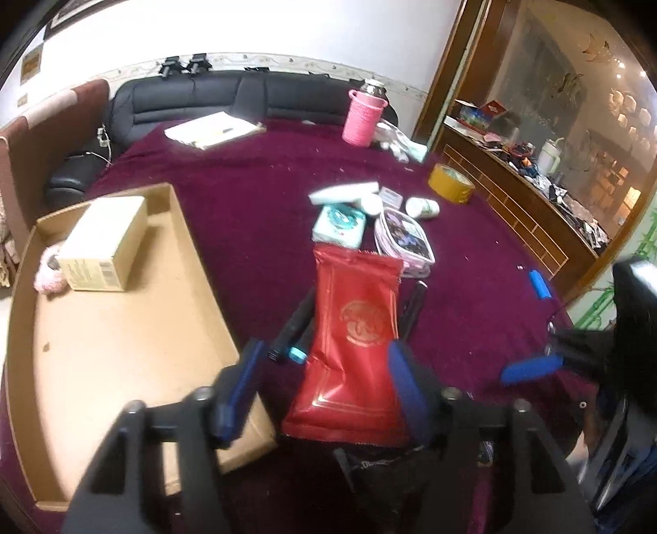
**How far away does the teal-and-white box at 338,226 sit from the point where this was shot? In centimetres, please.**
roughly 30.4 cm

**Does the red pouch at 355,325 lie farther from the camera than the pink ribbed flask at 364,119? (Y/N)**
N

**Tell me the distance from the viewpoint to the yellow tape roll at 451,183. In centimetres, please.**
roughly 49.4 cm

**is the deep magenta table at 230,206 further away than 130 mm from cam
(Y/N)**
Y

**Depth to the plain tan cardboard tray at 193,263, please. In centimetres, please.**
roughly 19.9 cm

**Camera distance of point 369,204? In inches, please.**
roughly 12.8 in

